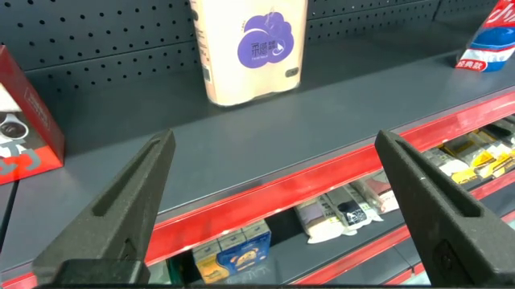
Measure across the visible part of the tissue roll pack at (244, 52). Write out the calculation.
True size: about 15.0 cm
Edges: (200, 52), (302, 52)
Apparent size = 302 - 200 = 102 px
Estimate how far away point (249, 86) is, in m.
0.39
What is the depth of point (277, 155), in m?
0.33
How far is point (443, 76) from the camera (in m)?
0.46
